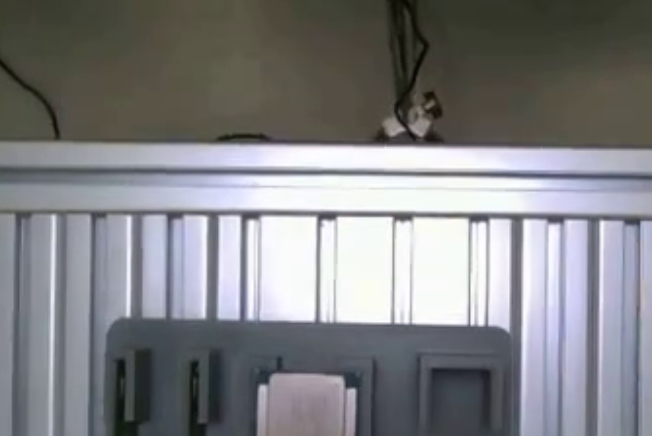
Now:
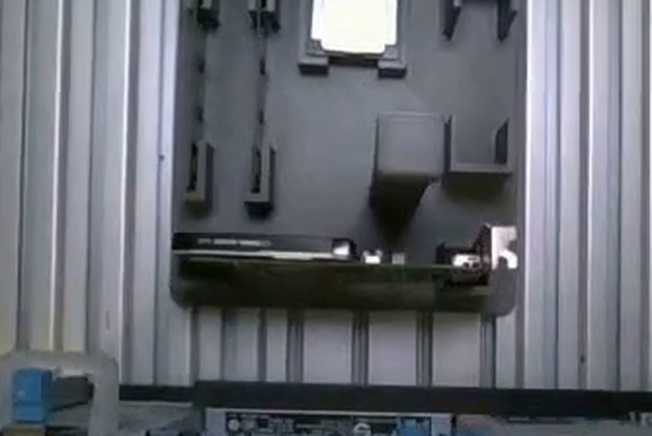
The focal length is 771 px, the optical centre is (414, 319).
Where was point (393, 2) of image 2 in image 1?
[352, 394]
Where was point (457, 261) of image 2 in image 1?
out of view
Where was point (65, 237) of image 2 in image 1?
out of view
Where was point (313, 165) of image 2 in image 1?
out of view
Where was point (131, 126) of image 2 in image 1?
out of view
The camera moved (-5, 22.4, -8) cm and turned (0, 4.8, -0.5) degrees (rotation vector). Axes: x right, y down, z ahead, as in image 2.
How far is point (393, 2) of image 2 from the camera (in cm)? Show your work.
Match in image 1: (352, 394)
Lens distortion: small
Without the rotation = (352, 394) rotated by (0, -4.8, 0.5) degrees = (286, 394)
Shift in y = 394 - 2 = 392 px
Pixels from centre = 394 - 319 = 75 px
Depth = (focal length * move down - pixels from centre * move ahead) / shift = (771 * 22.4 - 75 * (-8)) / 392 = (17270.4 - (-600)) / 392 = 17870.4 / 392 = 45.6 cm
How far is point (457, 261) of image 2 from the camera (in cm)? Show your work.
Match in image 1: out of view, so can't triangulate
Depth ≈ 38.8 cm
